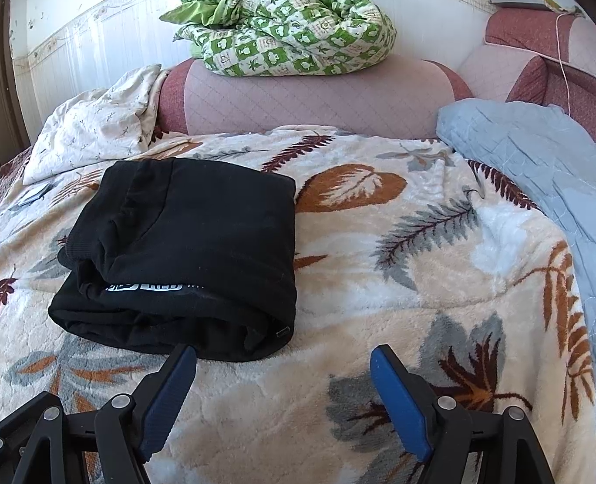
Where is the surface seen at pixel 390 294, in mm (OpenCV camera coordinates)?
(64, 35, 174)

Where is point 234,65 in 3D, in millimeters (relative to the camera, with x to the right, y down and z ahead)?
(-123, -370, 456)

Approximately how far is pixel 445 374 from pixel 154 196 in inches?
10.12

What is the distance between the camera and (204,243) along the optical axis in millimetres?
150

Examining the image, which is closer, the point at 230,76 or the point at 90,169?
the point at 90,169

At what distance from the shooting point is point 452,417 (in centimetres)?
5.8

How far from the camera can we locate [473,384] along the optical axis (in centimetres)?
12.7

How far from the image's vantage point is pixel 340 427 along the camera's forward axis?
0.113 m

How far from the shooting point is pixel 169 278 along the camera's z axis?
13.2 cm

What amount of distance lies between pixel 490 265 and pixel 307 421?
0.221 m

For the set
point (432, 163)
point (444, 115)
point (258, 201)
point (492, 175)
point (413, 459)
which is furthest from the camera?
point (444, 115)

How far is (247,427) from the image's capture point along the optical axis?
11.1cm

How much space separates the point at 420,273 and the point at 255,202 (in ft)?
0.464

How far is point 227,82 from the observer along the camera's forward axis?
19.77 inches

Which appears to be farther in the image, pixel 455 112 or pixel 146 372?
pixel 455 112

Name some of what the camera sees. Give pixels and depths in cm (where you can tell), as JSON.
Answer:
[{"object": "light blue quilt", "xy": [548, 191]}, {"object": "green patterned duvet", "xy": [286, 21]}, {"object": "pink headboard", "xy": [308, 96], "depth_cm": 51.2}]

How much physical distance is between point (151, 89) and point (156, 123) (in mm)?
98

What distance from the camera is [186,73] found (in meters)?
0.512
